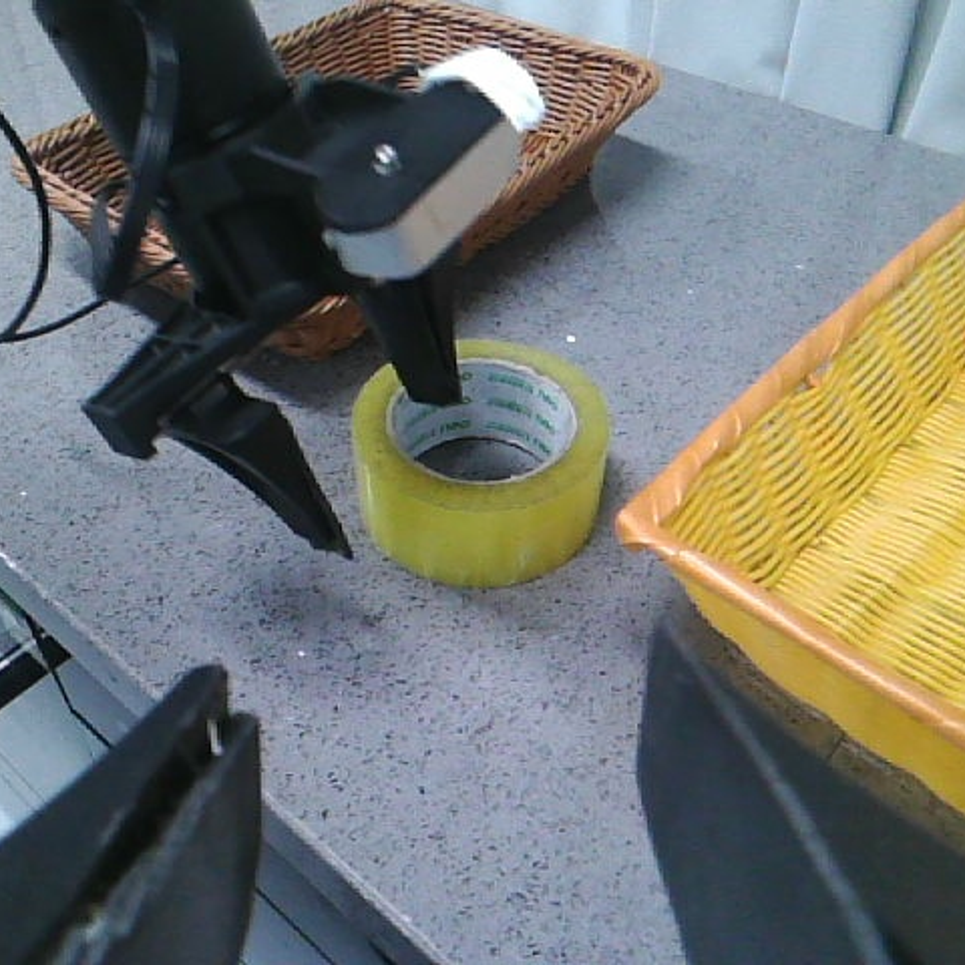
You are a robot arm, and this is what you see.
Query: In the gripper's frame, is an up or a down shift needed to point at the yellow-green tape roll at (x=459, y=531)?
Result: down
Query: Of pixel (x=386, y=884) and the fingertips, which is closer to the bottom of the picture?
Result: pixel (x=386, y=884)
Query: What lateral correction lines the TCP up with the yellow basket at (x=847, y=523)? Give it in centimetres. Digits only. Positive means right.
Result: +17.5
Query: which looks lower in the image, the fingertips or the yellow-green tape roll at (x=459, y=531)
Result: the fingertips
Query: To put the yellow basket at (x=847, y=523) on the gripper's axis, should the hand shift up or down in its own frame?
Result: down
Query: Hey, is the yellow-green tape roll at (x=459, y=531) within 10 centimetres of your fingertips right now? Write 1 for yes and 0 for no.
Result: 0
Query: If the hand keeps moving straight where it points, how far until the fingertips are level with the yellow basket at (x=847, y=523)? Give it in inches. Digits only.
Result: 11.4
